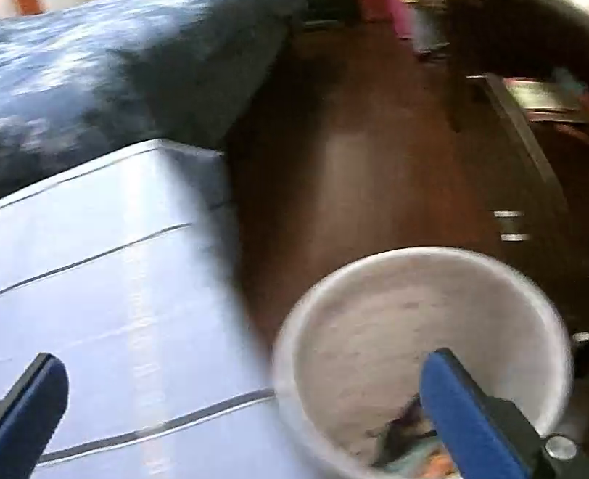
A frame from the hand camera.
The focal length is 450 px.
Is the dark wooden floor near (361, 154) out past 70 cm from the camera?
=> yes
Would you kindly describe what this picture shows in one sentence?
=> A blurry indoor view shows a round, pale bin with a few items inside, next to a light surface with dark stripes, with a dark reddish-brown floor beyond and blue-and-black gripper fingers at the lower edge.
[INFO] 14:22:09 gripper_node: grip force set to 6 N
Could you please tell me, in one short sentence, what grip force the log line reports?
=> The log line reports a grip force of 6 N.
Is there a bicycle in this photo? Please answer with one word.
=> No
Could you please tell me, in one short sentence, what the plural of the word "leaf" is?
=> The plural of "leaf" is "leaves".
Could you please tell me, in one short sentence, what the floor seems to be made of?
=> The floor seems to be made of dark wood.
